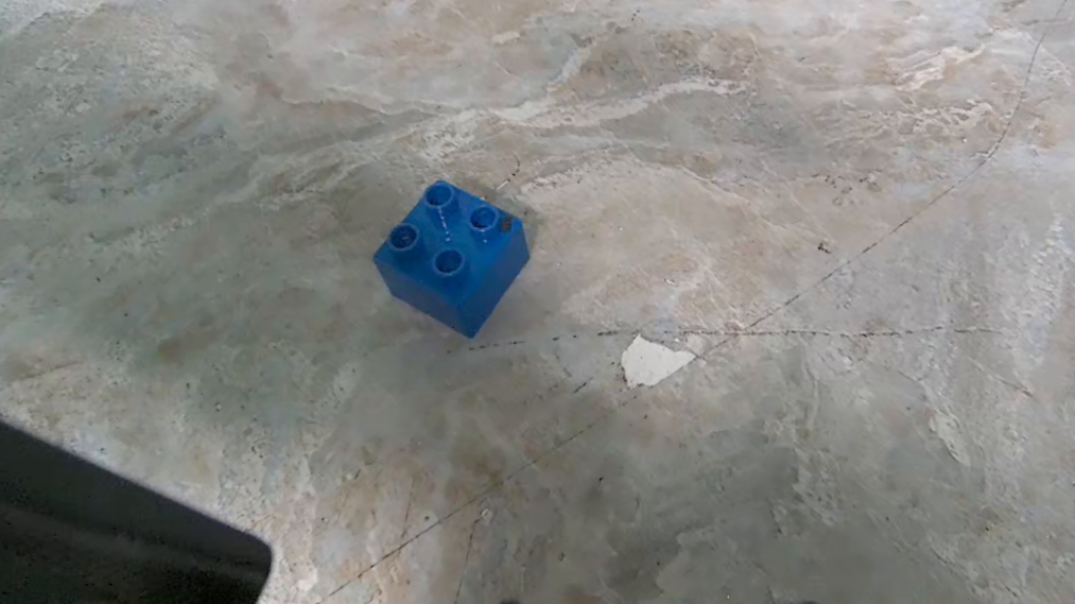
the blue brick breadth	37 millimetres.
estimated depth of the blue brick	207 millimetres.
